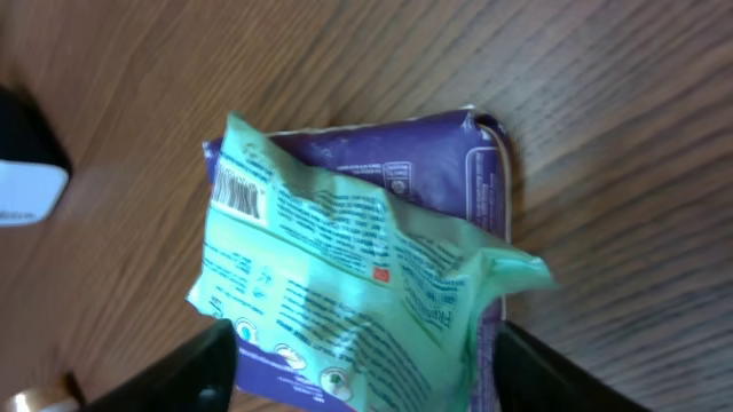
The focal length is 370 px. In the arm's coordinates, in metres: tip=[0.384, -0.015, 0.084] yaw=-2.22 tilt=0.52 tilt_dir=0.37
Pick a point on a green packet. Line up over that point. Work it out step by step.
Green packet: pixel (357, 278)
Going straight down, the gripper lands at: (396, 304)
Error right in the picture ≈ -0.013 m
Error up in the picture ≈ 0.007 m
Picture right, in the arm's axes = (cos(yaw), sin(yaw)) = (cos(-2.22), sin(-2.22)) = (-0.605, -0.797)
Picture up, in the arm's axes = (-sin(yaw), cos(yaw)) = (0.797, -0.605)
Move = error right × picture right + error up × picture up = -0.013 × (-0.605, -0.797) + 0.007 × (0.797, -0.605) = (0.013, 0.006) m
Target = tip + move = (0.384, -0.015) + (0.013, 0.006) = (0.397, -0.009) m
Distance to move = √(0.013² + 0.006²) = 0.014 m
Lined up already (within 0.02 m)? 0.014 < 0.02, so yes
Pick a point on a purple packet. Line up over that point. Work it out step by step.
Purple packet: pixel (433, 158)
Going straight down, the gripper lands at: (396, 304)
Error right in the picture ≈ 0.001 m
Error up in the picture ≈ 0.043 m
Picture right, in the arm's axes = (cos(yaw), sin(yaw)) = (cos(-2.22), sin(-2.22)) = (-0.605, -0.797)
Picture up, in the arm's axes = (-sin(yaw), cos(yaw)) = (0.797, -0.605)
Move = error right × picture right + error up × picture up = 0.001 × (-0.605, -0.797) + 0.043 × (0.797, -0.605) = (0.034, -0.027) m
Target = tip + move = (0.384, -0.015) + (0.034, -0.027) = (0.418, -0.042) m
Distance to move = √(0.034² + (-0.027)²) = 0.043 m
Lined up already (within 0.02 m)? 0.043 ≥ 0.02, so no
